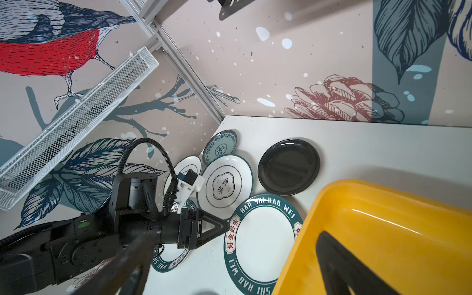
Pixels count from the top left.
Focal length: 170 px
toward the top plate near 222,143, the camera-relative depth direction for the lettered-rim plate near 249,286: farther
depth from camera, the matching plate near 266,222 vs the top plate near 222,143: closer
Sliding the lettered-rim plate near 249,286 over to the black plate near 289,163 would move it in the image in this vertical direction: up.
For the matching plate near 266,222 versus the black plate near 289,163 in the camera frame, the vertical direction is down.
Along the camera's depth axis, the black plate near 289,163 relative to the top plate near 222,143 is closer.
